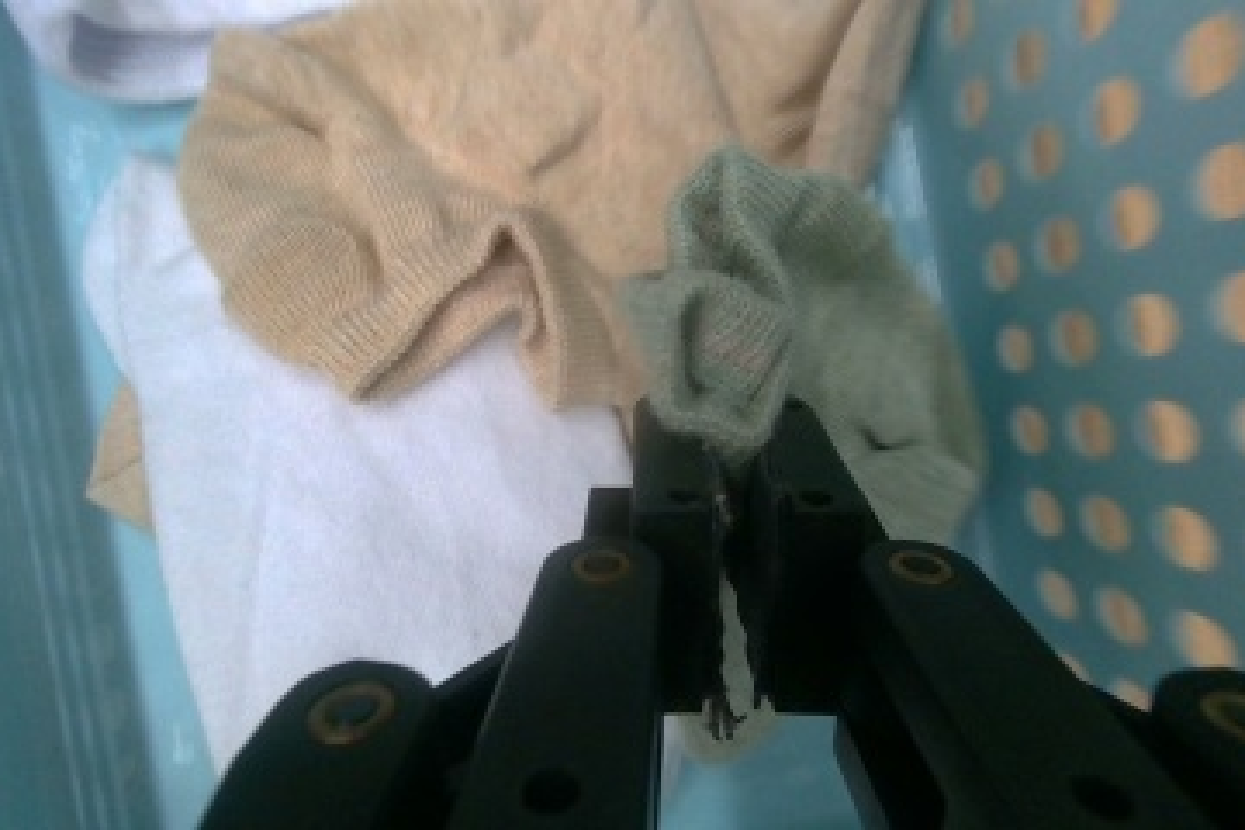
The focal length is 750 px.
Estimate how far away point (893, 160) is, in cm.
15.2
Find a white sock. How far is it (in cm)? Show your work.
Position in the image: (378, 520)
Endpoints: (151, 473), (522, 374)
Size in pixels = √((522 − 151)² + (473 − 374)²) = 384 px
Actual size ≈ 6.3 cm
Depth = focal length × actual size ÷ size in pixels = 750 × 6.3 ÷ 384 = 12.3 cm
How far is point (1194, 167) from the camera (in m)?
0.092
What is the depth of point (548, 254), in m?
0.124
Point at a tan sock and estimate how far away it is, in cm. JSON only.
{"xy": [430, 191], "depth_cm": 12.8}
